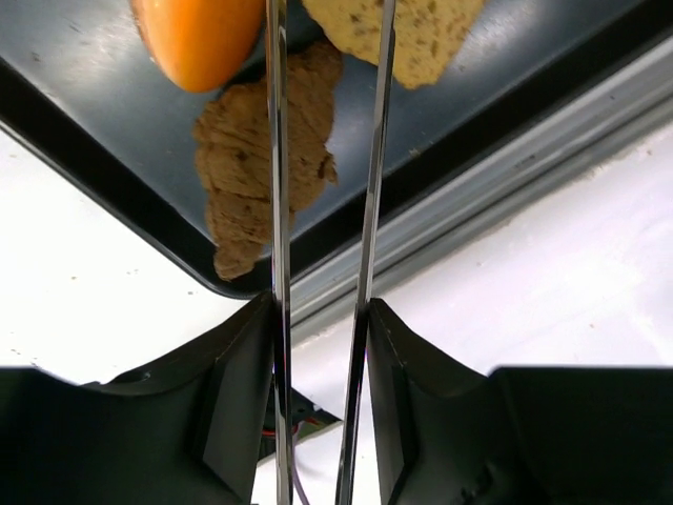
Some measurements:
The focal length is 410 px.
Query: what's the side-to-side gap from the fingers to the tray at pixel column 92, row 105
Use centimetres. Tell me briefly.
Result: 12.0 cm to the left or so.
Query: How much distance separates the camera from the tray? Use centimetres. Tell me briefly.
Result: It's about 20.8 cm away.
